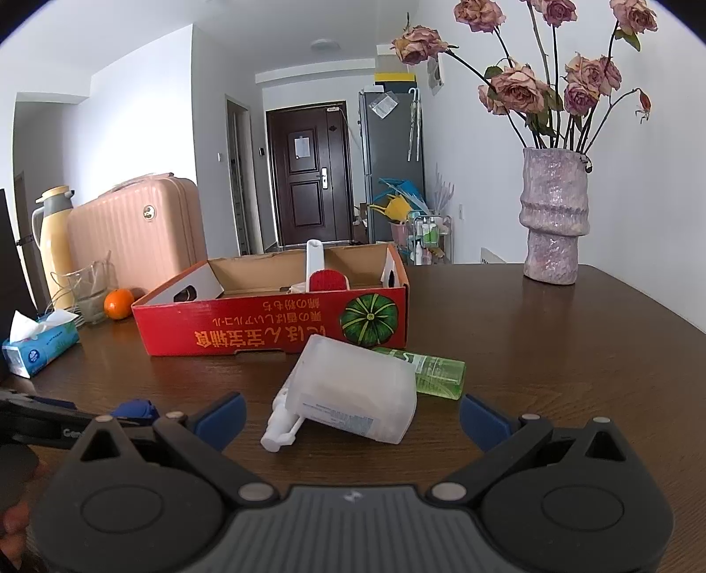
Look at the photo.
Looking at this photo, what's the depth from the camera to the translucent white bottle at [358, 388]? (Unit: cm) Estimated at 21 centimeters.
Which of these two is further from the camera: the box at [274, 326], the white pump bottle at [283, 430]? The box is farther.
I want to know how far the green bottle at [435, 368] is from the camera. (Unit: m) The camera is 0.26 meters from the green bottle at [435, 368].
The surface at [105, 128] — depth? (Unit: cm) Looks like 214 centimeters.
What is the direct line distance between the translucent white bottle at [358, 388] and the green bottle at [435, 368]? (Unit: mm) Somewhere around 79 millimeters.
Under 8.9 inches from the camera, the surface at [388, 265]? no
